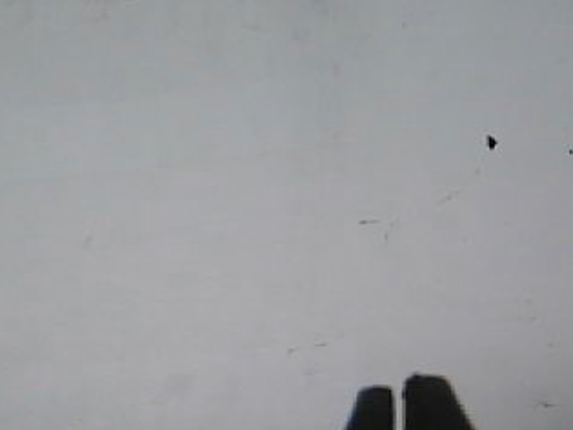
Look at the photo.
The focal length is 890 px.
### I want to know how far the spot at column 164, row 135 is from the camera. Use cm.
Looks like 36.4 cm.

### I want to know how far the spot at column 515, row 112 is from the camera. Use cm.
Looks like 34.5 cm.

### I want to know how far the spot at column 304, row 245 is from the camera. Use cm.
Looks like 34.6 cm.

